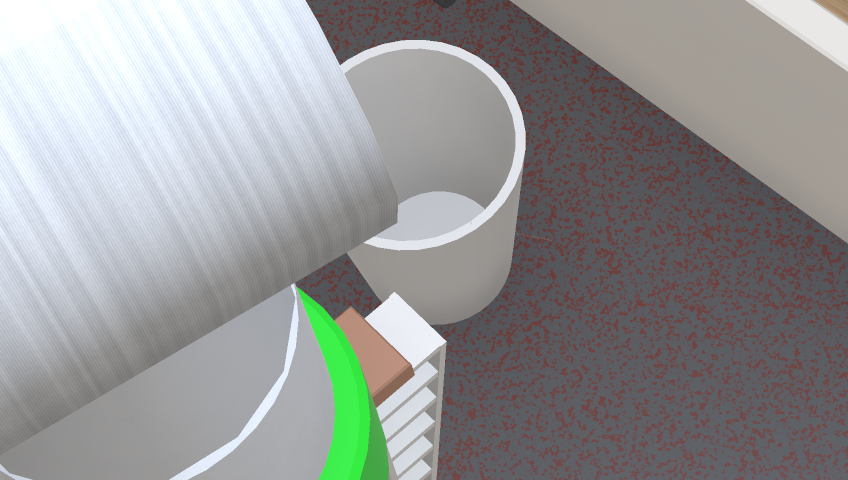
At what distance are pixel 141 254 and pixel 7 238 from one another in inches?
0.85

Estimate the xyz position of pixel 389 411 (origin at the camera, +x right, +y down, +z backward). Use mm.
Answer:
(-7, 37, -641)

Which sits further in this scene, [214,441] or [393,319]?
[393,319]

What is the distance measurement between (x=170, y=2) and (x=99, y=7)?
1.1cm

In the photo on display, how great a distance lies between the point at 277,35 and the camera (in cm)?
45.9

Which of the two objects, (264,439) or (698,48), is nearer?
(264,439)

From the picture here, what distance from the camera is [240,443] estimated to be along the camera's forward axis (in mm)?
545

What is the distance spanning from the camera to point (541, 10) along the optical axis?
3.204 feet

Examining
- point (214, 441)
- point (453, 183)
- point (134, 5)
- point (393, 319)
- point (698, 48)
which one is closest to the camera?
point (134, 5)

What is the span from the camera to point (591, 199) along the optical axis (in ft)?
3.192

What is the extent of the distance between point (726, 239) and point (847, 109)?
113 millimetres

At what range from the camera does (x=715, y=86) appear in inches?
36.19

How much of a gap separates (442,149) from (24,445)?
0.434 meters

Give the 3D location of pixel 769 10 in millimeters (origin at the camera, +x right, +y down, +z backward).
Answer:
(99, -65, -846)

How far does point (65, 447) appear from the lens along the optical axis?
0.524m

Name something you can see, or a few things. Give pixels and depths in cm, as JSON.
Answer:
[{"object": "cup", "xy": [441, 175], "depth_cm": 96.6}]

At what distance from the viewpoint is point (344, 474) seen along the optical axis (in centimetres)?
58.7

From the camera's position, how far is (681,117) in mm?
963
